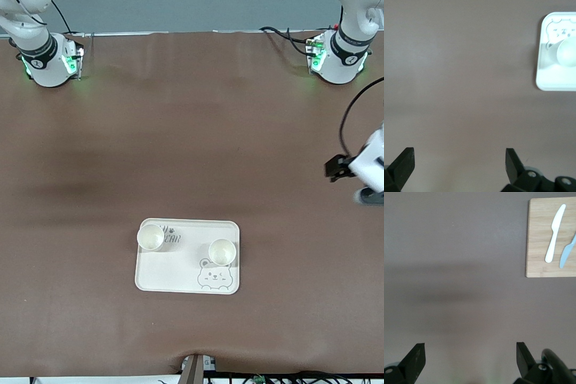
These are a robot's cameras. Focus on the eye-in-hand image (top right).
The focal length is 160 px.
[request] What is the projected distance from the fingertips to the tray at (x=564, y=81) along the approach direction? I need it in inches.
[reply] 13 inches.
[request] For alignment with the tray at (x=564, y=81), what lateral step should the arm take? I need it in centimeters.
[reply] 30 centimeters to the right.
